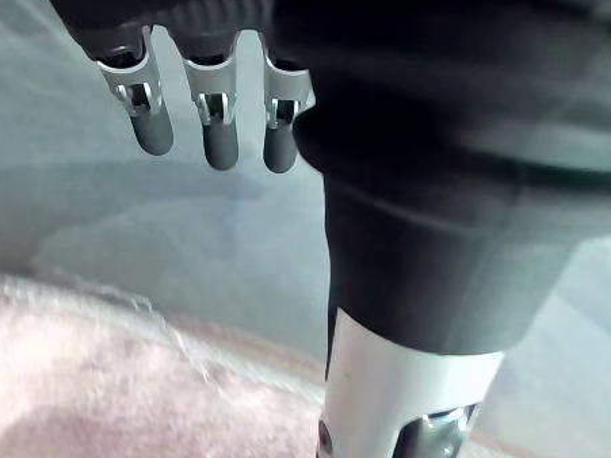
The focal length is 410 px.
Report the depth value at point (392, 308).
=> Depth: 6.2 cm.
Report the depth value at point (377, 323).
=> Depth: 6.5 cm.
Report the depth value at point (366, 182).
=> Depth: 5.4 cm.
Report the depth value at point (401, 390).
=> Depth: 6.8 cm.
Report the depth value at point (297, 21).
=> Depth: 5.3 cm.
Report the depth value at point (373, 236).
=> Depth: 5.9 cm.
